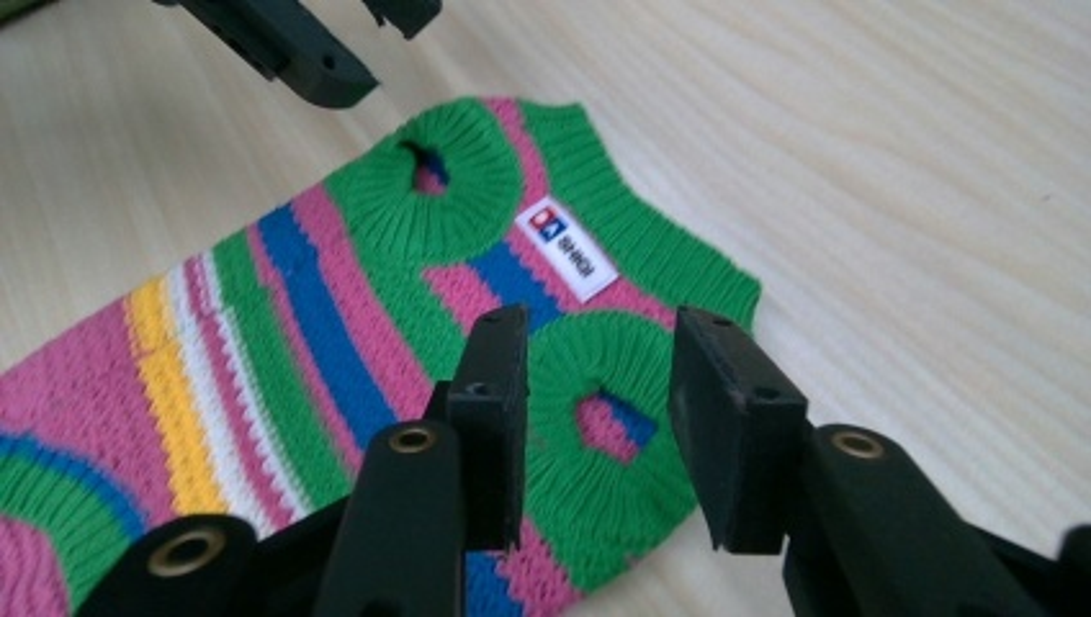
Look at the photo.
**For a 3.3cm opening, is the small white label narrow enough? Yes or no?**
yes

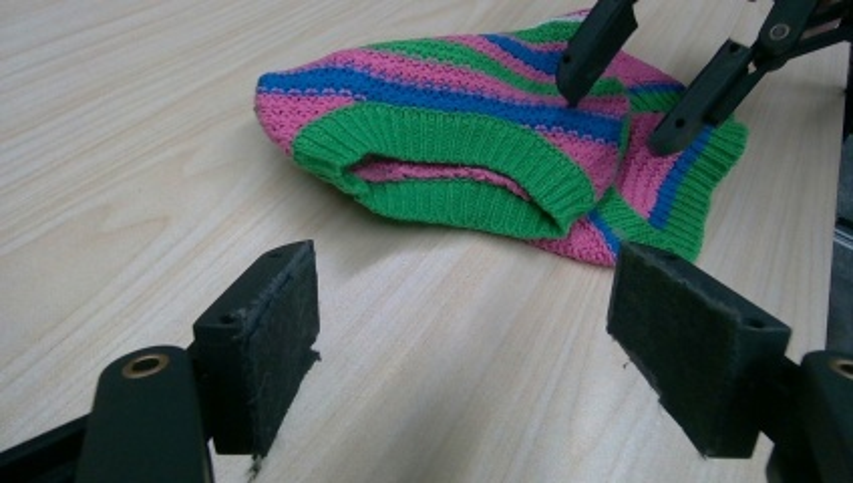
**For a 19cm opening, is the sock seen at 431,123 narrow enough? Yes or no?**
yes

